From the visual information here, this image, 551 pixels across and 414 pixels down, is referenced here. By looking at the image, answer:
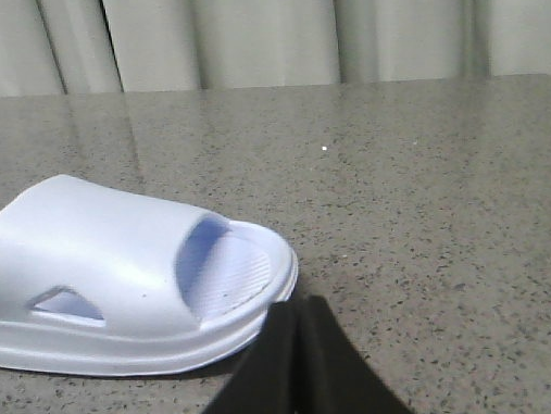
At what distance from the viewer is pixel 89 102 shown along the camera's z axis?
62.1cm

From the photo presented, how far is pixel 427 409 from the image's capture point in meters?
0.193

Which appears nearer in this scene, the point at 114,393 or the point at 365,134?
the point at 114,393

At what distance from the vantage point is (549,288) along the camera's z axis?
246 millimetres

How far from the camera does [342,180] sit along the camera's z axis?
0.372 meters

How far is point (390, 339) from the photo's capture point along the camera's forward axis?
0.226 meters

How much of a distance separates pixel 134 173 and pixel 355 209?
0.184 meters

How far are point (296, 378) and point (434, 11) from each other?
56.1 cm

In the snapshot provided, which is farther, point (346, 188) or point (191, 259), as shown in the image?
point (346, 188)

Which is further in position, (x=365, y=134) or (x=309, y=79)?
(x=309, y=79)

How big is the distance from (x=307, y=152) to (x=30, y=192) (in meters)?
0.233

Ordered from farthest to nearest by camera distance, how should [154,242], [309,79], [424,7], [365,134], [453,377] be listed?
[309,79], [424,7], [365,134], [154,242], [453,377]

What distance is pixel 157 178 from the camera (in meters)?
0.406

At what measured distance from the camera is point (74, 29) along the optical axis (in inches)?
24.82

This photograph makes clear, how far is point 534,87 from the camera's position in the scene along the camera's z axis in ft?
1.744

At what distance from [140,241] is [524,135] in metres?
0.325

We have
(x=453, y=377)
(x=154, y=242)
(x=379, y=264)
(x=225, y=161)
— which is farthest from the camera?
(x=225, y=161)

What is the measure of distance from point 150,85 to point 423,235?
44.8cm

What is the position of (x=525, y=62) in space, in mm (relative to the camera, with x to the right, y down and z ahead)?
(276, -159, 575)

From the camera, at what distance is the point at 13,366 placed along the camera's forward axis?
0.230 metres

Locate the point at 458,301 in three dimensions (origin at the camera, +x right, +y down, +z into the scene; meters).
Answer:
(0.084, 0.043, 0.243)

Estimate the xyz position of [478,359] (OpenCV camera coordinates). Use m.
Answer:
(0.081, 0.061, 0.212)
